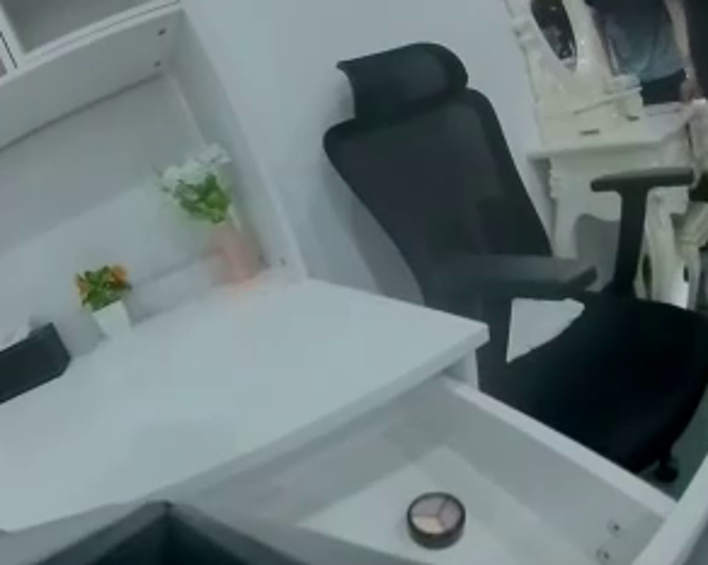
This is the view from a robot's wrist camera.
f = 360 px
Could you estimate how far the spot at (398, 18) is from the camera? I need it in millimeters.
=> 1027 mm.
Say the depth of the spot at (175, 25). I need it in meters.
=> 0.536 m.
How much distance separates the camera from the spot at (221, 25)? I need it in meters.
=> 0.760 m.
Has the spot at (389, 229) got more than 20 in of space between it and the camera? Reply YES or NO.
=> YES.
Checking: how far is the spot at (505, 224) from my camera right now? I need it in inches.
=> 39.3 in.
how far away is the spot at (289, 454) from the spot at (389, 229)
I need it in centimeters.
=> 59.2 cm.
